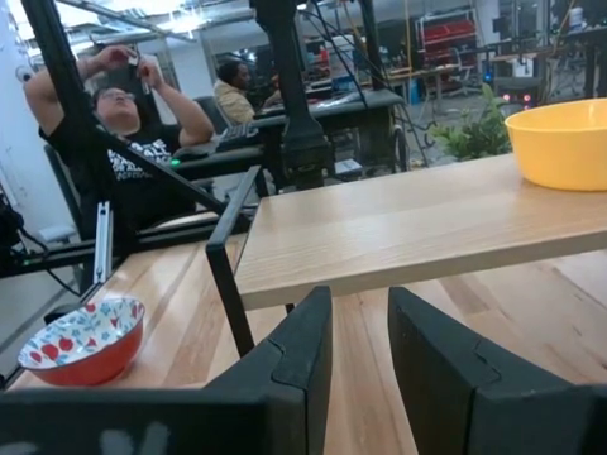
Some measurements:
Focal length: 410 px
the yellow bowl seen at x=592, y=144 separation from fingertips: 24 cm
